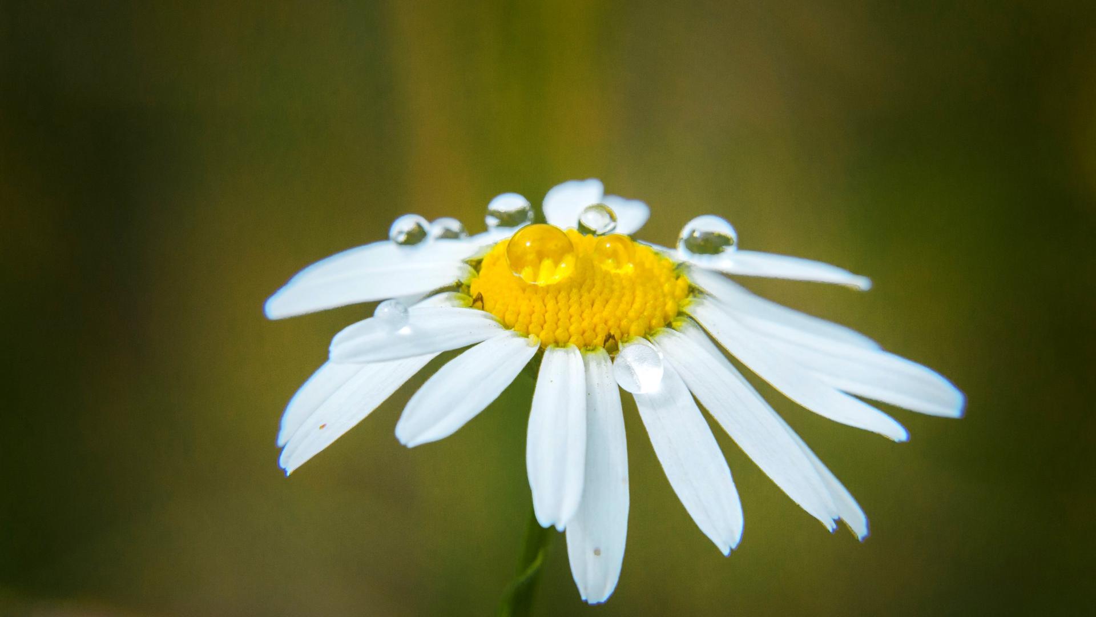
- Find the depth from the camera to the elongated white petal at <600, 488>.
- 3.8 centimetres
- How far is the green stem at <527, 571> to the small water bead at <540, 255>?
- 1.3 centimetres
